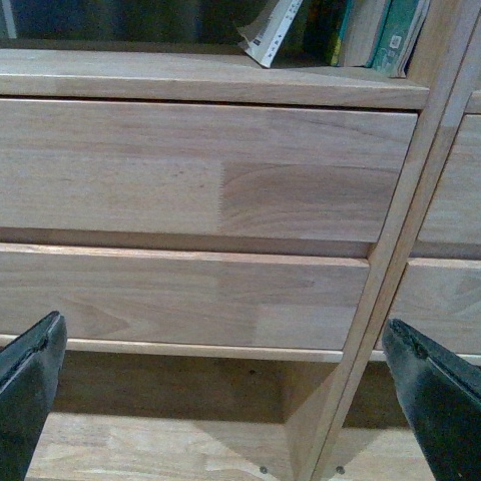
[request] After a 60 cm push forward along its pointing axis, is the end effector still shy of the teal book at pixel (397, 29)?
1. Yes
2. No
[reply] 2
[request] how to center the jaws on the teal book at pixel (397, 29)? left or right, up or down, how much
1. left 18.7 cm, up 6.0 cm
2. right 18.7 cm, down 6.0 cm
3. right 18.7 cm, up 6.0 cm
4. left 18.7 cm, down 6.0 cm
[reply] 3
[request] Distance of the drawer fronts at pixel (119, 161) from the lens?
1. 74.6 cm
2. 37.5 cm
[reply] 2
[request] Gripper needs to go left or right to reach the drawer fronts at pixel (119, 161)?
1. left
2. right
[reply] 1
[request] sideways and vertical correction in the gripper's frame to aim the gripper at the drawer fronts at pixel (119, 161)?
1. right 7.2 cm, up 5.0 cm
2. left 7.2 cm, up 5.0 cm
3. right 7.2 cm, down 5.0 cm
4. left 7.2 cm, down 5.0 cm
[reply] 4
